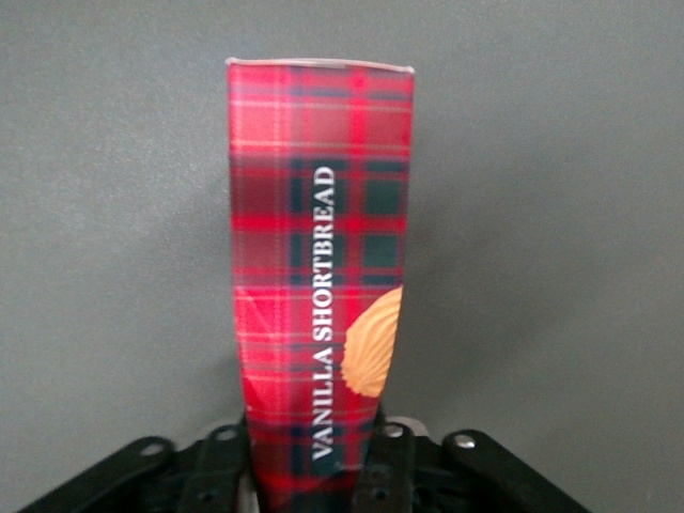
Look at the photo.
For this image, determine the depth of the red cookie box at pixel (320, 278). [centimetres]
9.3 cm

Hey, which is nearer the camera, the spot at pixel (14, 258) or the spot at pixel (656, 410)?
the spot at pixel (14, 258)

I need the actual distance from the red cookie box at pixel (320, 278) to the spot at pixel (187, 388), not the on-screen one. [centimetres]
13.7 cm

What's the distance from my viewpoint to the spot at pixel (355, 392) in centimetres?
10.0 cm

How far would I have to move to get from the spot at pixel (355, 392) to the spot at pixel (136, 296) in a straight line in centimetres?
13.0 cm

Guess how far the spot at pixel (136, 296) is from the lens. [centimetres]
18.6 cm

What's the distance to the spot at pixel (621, 92) from the camera position in centimetres?
19.7 cm

